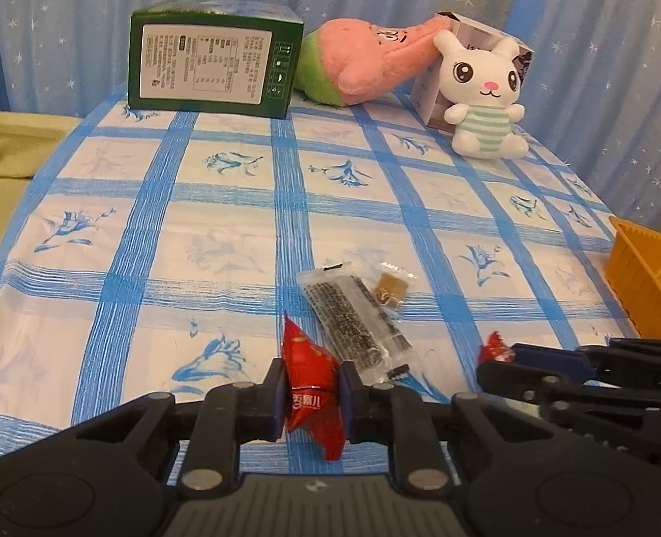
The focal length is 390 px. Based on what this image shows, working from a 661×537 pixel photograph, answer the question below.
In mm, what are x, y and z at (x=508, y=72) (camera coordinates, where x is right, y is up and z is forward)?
(248, 271, 443)

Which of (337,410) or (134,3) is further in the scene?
(134,3)

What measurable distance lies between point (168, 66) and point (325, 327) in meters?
0.364

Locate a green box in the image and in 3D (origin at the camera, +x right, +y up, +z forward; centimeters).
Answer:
(212,68), at (-13.7, 23.6, 39.5)

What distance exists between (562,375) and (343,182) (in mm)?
277

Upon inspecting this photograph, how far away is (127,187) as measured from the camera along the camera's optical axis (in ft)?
0.978

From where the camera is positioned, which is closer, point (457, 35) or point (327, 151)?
point (327, 151)

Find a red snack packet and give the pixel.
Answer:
[312, 388]

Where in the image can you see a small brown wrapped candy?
(389, 287)

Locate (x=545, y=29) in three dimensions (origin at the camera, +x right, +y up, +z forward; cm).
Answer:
(47.7, 52.5, 62.9)

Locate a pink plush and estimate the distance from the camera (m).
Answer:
(367,62), 0.468 m

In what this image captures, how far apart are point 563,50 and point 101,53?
109.4 centimetres

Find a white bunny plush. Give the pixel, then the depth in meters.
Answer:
(483,99), 0.460 meters

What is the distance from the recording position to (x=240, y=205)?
1.032ft

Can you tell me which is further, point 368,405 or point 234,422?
point 368,405

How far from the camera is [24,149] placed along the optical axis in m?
0.734

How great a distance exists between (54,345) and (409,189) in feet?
1.159

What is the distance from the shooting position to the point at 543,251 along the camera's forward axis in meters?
0.386

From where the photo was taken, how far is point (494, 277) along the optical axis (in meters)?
0.330

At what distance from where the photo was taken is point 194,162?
1.127ft

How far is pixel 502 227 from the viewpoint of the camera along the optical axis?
0.394 meters

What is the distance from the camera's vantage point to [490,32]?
464 mm
